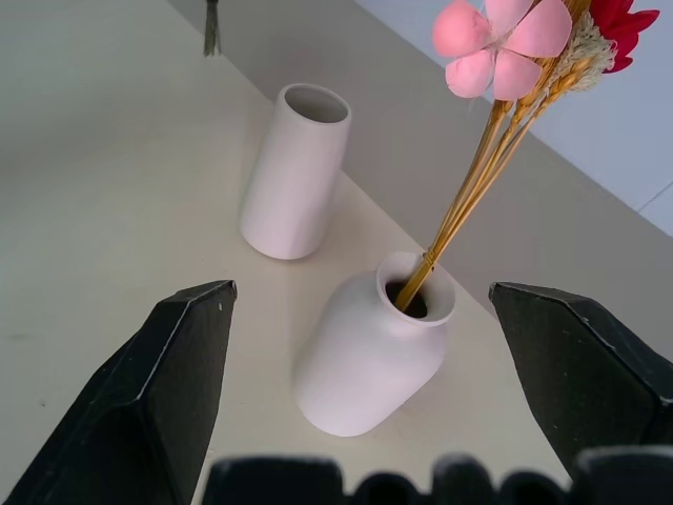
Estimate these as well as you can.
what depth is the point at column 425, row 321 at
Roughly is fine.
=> Roughly 22 centimetres from the viewpoint.
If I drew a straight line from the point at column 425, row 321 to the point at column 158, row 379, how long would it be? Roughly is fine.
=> Estimated: 17 centimetres.
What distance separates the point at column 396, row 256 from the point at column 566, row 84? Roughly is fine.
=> approx 11 centimetres
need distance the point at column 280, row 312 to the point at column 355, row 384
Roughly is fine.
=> It comes to 12 centimetres.
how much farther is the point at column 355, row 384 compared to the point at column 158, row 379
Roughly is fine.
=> Just about 19 centimetres.
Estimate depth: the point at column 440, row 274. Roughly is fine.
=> Around 23 centimetres.
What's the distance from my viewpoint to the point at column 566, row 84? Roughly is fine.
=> I'd say 17 centimetres.
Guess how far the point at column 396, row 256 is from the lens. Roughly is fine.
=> 23 centimetres, roughly.
